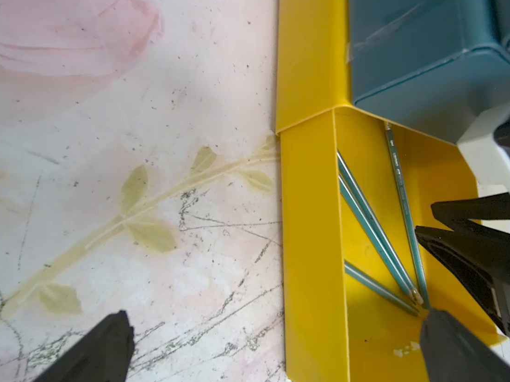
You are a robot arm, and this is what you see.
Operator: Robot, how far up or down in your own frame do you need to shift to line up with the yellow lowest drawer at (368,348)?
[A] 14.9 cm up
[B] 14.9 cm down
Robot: B
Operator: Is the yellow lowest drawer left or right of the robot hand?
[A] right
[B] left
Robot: A
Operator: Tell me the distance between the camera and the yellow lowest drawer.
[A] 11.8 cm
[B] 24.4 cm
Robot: B
